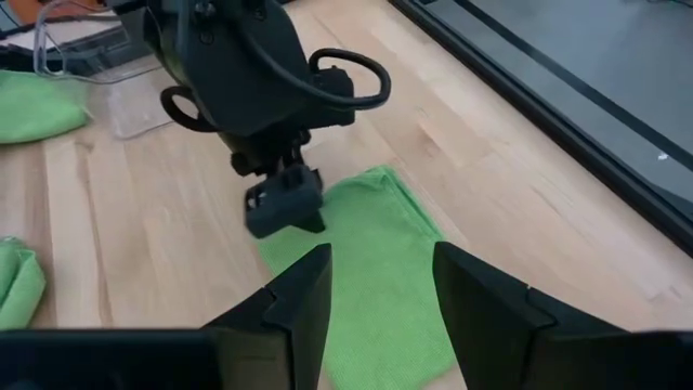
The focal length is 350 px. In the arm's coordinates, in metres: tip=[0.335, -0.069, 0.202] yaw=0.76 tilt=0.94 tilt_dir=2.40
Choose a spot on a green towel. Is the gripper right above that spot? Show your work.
Green towel: pixel (388, 350)
Where the gripper would land: (388, 362)
Error right in the picture ≈ 0.000 m
Error up in the picture ≈ 0.010 m
Picture right, in the arm's axes = (cos(yaw), sin(yaw)) = (cos(0.76), sin(0.76)) = (0.725, 0.689)
Picture up, in the arm's axes = (-sin(yaw), cos(yaw)) = (-0.689, 0.725)
Move = error right × picture right + error up × picture up = 0.000 × (0.725, 0.689) + 0.010 × (-0.689, 0.725) = (-0.007, 0.007) m
New position = tip + move = (0.335, -0.069) + (-0.007, 0.007) = (0.328, -0.062) m
Length of the move = √((-0.007)² + 0.007²) = 0.010 m
Lined up (within 0.02 m)? 0.010 < 0.02, so yes
